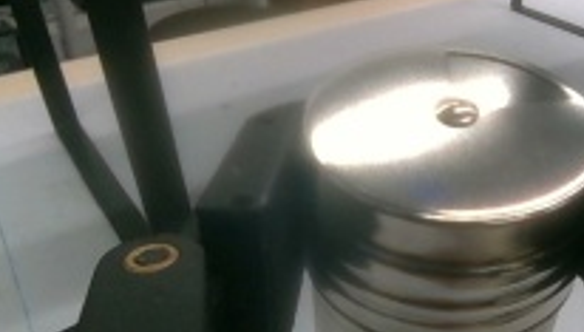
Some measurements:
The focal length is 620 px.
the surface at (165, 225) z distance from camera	208 millimeters
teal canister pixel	Not visible
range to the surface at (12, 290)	285 millimeters
